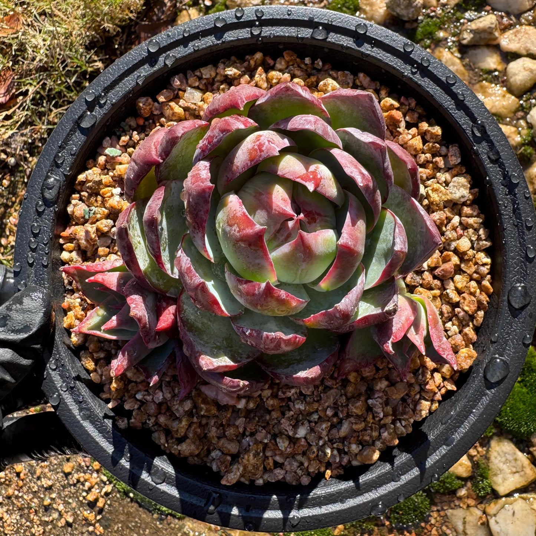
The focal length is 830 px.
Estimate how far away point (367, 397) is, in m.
0.31
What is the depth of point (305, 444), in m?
0.31
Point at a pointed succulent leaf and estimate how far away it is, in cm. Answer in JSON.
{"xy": [202, 208], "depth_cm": 25.1}
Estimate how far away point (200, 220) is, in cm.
25.3
